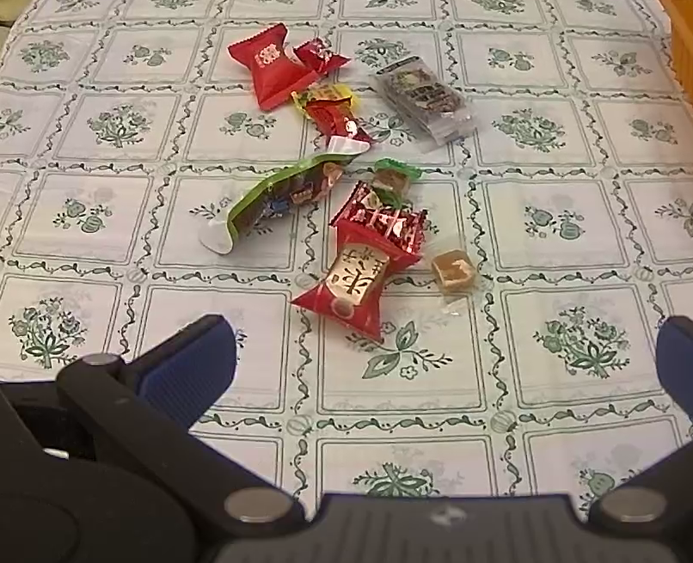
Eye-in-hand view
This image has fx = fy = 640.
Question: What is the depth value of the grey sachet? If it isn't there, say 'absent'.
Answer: 42.5 cm

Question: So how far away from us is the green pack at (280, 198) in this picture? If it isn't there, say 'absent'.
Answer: 37.6 cm

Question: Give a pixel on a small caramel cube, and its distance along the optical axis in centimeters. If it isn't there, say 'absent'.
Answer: (454, 270), 35.9 cm

